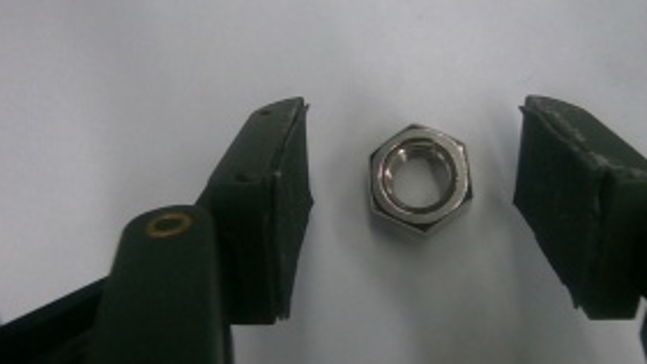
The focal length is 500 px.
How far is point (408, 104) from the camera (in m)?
0.119
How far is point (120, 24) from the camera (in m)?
0.134
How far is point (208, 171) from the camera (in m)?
0.121
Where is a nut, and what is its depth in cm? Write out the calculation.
Position in the image: (417, 143)
Edges: (372, 154), (467, 201)
Apparent span = sqrt((467 - 372)**2 + (201 - 154)**2) = 106 px
Actual span ~ 2.1 cm
Depth = focal length * actual span / apparent span = 500 * 2.1 / 106 = 9.9 cm
